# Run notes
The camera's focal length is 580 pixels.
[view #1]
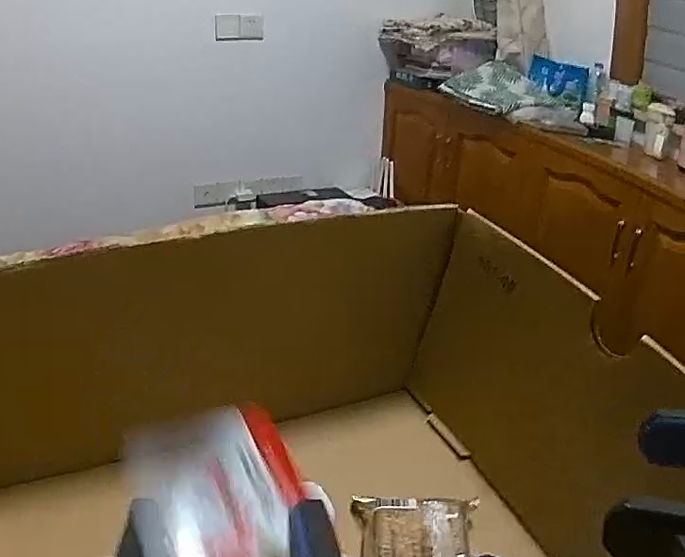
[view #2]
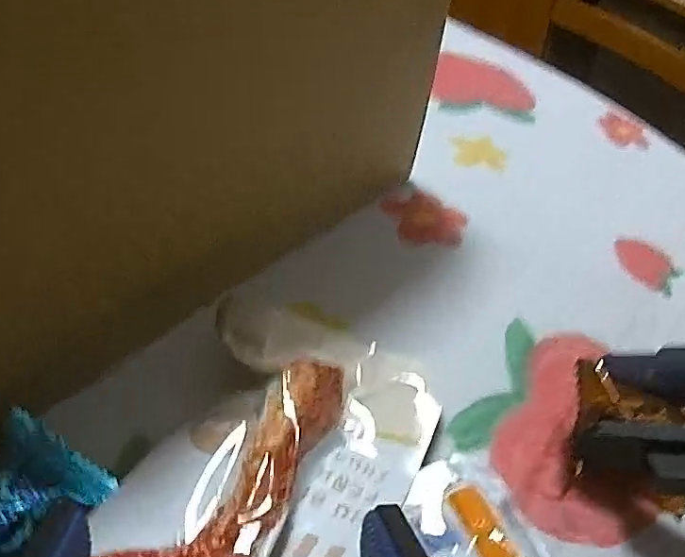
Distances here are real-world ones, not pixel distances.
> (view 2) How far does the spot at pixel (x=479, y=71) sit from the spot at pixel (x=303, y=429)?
Just about 28 centimeters.
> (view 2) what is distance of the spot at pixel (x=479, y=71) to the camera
It's roughly 34 centimeters from the lens.
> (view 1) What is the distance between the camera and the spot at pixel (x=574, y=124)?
Around 157 centimeters.
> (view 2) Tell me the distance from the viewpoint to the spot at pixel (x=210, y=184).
That's 15 centimeters.
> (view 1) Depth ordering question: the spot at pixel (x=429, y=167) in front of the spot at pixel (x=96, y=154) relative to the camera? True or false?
false
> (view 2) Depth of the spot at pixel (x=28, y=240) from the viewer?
Around 11 centimeters.
